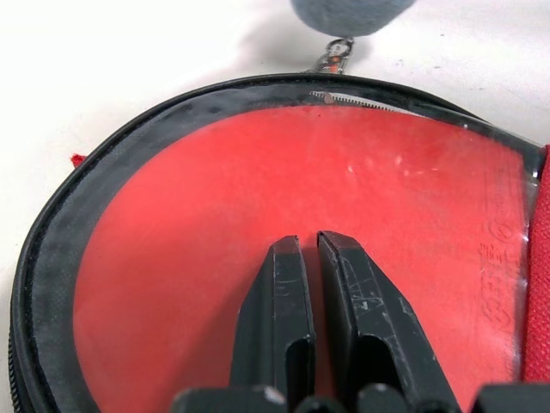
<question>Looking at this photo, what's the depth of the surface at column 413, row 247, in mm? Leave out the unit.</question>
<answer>107</answer>
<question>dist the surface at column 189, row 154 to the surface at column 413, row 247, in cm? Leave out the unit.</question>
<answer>9.0</answer>
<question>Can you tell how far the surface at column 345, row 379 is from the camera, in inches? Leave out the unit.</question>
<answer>2.6</answer>
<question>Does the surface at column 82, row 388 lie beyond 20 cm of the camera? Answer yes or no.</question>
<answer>No</answer>
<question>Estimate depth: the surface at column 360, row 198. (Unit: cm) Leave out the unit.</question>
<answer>12.0</answer>
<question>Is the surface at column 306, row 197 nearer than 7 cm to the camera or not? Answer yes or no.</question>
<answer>No</answer>
